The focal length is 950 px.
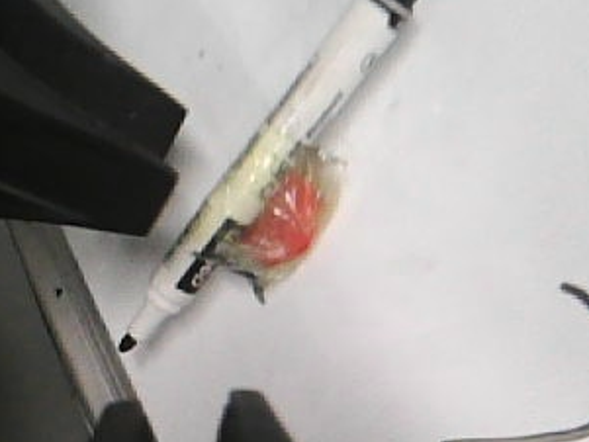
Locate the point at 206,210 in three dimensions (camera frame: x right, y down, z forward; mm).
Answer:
(-27, -3, 289)

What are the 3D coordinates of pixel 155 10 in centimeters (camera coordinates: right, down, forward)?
(-5.0, -7.6, 34.4)

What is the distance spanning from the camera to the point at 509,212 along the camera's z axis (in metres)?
0.27

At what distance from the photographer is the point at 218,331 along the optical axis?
0.31 m

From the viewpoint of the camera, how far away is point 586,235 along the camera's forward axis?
0.833 ft

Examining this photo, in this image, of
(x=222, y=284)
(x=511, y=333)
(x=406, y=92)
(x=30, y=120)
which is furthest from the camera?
(x=222, y=284)

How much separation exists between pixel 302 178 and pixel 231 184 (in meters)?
0.02

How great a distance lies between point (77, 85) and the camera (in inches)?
10.27

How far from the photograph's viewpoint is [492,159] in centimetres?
26.9

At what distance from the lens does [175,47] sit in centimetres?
33.6

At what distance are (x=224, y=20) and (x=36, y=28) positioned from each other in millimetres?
86

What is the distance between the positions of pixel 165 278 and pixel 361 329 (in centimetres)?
6.1

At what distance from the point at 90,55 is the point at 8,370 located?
98.8 centimetres

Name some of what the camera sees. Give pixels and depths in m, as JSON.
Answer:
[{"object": "marker", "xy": [308, 120], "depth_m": 0.277}]

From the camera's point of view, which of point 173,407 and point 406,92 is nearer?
point 406,92

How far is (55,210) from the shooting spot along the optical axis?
238 mm

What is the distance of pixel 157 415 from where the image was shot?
1.046ft

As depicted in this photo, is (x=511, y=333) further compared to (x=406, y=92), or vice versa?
(x=406, y=92)
